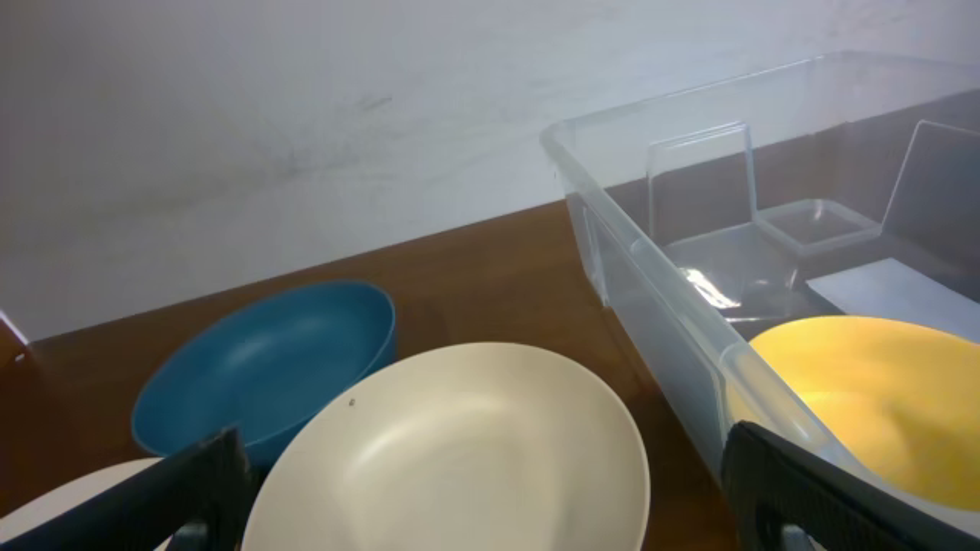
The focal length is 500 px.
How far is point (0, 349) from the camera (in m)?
0.587
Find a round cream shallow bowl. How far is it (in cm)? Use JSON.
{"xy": [475, 452], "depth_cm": 31.2}
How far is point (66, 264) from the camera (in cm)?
57.4
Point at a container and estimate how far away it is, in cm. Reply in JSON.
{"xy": [781, 176], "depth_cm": 46.2}
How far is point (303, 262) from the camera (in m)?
0.616
